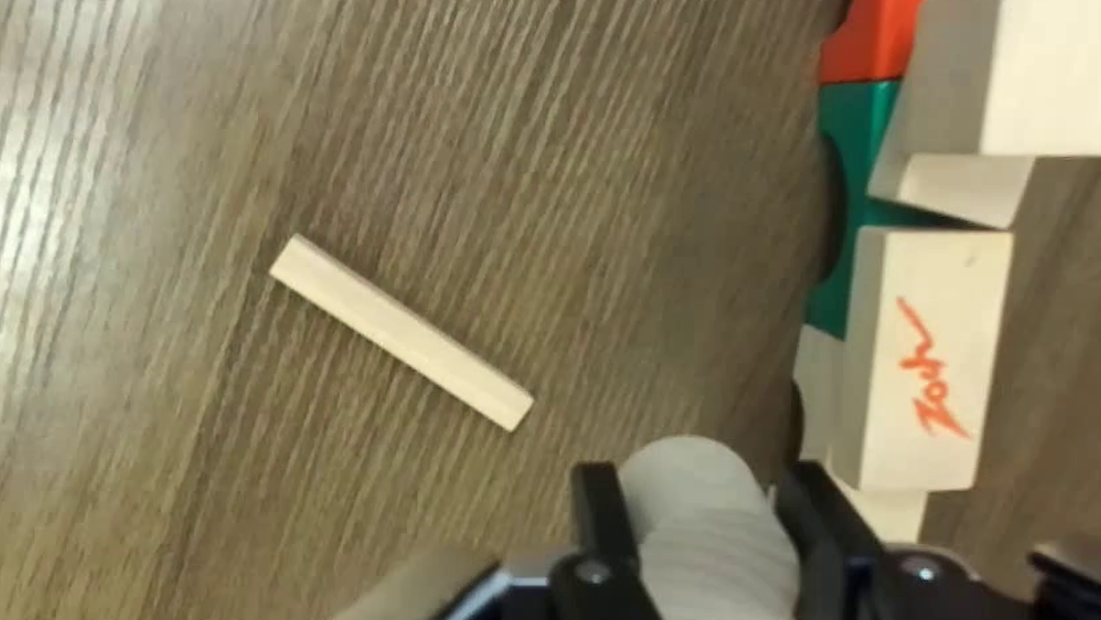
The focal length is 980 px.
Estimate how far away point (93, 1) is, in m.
0.218
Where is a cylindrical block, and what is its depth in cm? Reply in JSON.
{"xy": [718, 584], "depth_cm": 15.9}
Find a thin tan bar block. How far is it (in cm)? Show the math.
Position in the image: (399, 331)
Edge pixels: (280, 251), (525, 415)
Size in the image = sqrt((525 - 280)^2 + (415 - 251)^2) = 295 px
Physical size ≈ 7.1 cm
Distance from the camera = focal length * physical size / size in the image = 980 * 7.1 / 295 = 23.6 cm
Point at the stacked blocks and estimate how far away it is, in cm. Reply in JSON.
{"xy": [924, 357], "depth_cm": 21.9}
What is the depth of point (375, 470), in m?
0.259
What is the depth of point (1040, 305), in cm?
28.0
